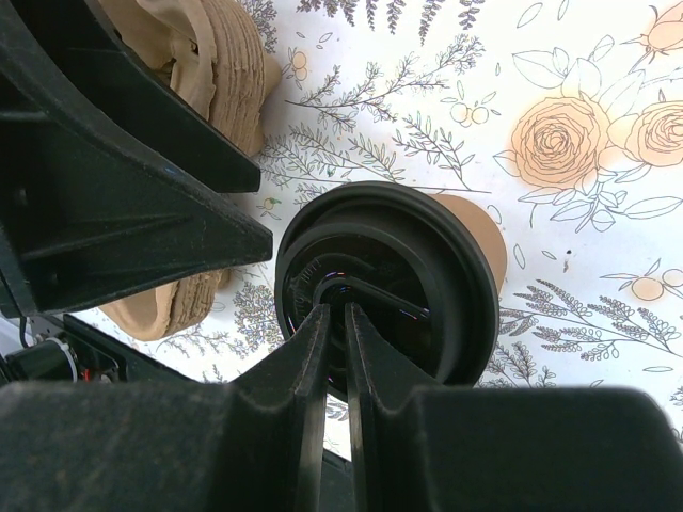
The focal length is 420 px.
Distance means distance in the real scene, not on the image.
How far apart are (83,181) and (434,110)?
16.7 cm

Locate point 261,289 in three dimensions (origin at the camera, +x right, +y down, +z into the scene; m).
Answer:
(-0.060, 0.022, 0.314)

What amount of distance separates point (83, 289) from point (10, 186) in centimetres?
3.9

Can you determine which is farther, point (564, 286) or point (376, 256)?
point (564, 286)

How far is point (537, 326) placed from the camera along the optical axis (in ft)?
0.71

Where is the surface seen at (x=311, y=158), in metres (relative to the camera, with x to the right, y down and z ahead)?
(-0.019, -0.064, 0.264)

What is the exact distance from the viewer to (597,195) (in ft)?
0.62

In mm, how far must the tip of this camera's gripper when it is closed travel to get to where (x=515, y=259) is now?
113

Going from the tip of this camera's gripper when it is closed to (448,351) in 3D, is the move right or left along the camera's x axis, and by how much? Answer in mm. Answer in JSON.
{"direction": "right", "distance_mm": 34}

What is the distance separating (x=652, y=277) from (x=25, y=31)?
0.24 m

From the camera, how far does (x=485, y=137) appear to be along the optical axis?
0.21 metres

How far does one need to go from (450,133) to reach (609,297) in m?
0.11

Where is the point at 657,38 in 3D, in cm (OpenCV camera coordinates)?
(12.6, -8.8, 16.6)

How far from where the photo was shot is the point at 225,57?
0.19m

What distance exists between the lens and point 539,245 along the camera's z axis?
0.21 metres

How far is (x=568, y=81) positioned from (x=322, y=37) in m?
0.14

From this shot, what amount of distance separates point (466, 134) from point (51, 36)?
0.592 feet

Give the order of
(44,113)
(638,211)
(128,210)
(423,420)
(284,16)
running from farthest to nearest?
(284,16) > (638,211) > (128,210) > (44,113) > (423,420)

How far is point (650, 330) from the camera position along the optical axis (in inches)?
7.47

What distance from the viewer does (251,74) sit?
8.27 inches

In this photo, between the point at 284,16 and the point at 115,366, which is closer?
the point at 284,16

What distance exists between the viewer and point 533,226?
206 millimetres

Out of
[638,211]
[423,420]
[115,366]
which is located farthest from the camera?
[115,366]

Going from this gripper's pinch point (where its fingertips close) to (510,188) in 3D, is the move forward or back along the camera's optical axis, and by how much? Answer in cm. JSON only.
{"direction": "forward", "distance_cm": 5.8}

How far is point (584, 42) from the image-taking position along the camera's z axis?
0.18 meters

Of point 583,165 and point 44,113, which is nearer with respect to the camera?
point 44,113

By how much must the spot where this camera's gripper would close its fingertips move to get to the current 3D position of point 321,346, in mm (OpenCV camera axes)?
(-4, 3, -42)
